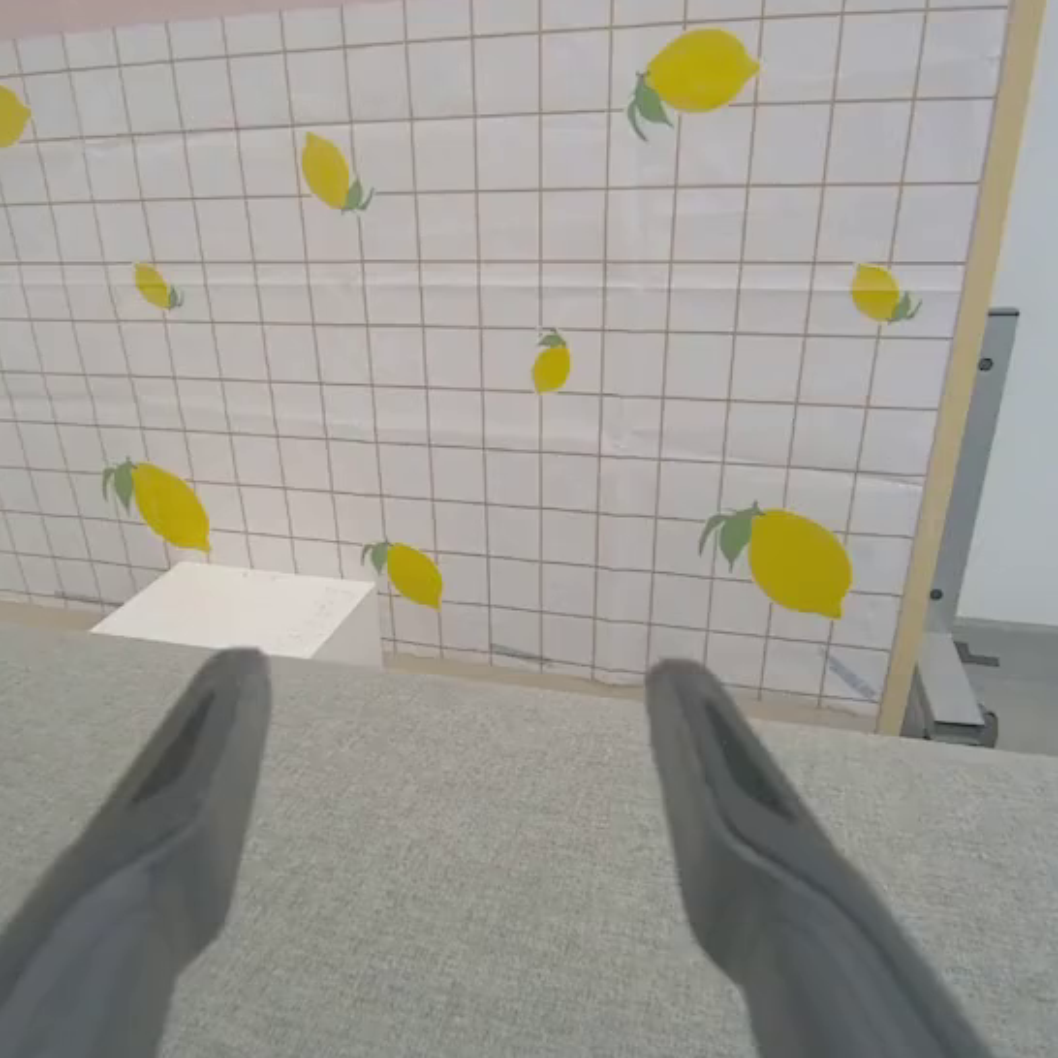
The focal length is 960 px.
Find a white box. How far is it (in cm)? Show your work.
Pixel: (216, 609)
Edge pixels: (134, 597), (379, 626)
Size in pixels = sqrt((379 - 134)**2 + (626 - 597)**2) = 247 px
Real size ~ 23.8 cm
Depth = focal length * real size / size in pixels = 960 * 23.8 / 247 = 92.5 cm
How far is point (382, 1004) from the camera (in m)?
0.210
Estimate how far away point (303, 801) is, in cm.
28.0
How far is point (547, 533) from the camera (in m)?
0.830
